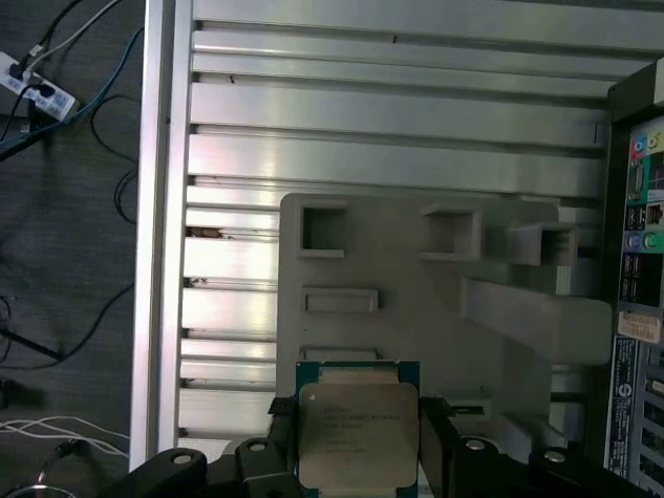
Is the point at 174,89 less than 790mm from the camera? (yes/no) yes
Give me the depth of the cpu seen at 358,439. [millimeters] 139mm
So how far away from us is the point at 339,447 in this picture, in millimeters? 139mm
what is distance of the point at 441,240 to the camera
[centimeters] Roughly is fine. 32cm
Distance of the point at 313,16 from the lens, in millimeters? 320mm
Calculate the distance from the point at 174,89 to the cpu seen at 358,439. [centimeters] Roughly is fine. 29cm
